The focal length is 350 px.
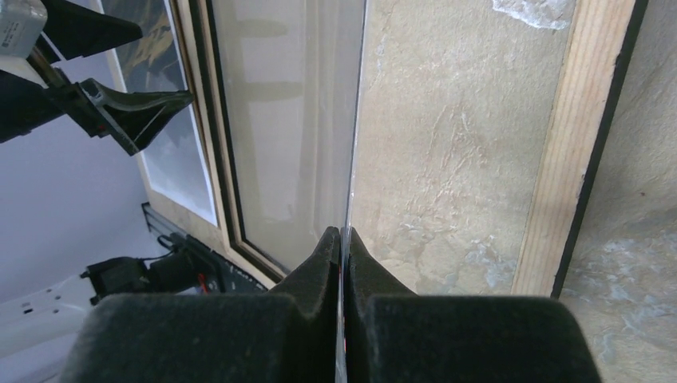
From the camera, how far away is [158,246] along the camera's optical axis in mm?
770

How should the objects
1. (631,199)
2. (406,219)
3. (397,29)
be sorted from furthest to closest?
(406,219)
(397,29)
(631,199)

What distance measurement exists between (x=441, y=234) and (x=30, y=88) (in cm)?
32.4

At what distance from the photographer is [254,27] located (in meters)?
0.275

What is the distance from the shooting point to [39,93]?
0.885 feet

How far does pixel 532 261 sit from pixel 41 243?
0.845 metres

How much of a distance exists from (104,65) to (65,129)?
145 millimetres

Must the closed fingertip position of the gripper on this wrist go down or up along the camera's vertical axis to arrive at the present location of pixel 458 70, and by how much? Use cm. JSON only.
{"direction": "up", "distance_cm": 7.6}

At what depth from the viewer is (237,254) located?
0.413 metres

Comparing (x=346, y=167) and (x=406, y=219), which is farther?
(x=346, y=167)

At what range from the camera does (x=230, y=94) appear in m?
0.335

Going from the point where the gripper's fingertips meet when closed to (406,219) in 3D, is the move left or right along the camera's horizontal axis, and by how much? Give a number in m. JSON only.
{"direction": "right", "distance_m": 0.041}

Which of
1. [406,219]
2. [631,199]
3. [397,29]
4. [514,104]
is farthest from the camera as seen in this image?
[406,219]

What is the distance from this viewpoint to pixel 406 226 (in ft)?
0.725

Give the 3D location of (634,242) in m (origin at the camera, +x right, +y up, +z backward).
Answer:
(0.114, -0.018, -0.135)

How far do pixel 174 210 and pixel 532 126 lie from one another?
1.975ft

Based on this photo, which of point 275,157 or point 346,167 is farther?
point 275,157

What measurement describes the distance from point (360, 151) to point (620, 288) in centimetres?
15.3

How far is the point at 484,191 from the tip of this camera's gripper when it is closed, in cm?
7.8

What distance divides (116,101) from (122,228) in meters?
0.596

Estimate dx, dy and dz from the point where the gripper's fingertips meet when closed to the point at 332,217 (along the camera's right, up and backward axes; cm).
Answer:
(-0.8, 0.0, -11.9)

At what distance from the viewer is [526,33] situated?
0.140m

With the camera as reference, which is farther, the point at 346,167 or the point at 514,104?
the point at 346,167

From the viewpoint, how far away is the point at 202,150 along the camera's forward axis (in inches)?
16.31

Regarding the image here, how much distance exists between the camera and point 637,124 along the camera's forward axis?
0.124m

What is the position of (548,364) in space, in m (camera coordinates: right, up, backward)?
(0.018, -0.015, -0.030)

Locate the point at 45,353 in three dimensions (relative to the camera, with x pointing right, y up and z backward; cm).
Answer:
(-60.8, -31.7, -69.5)
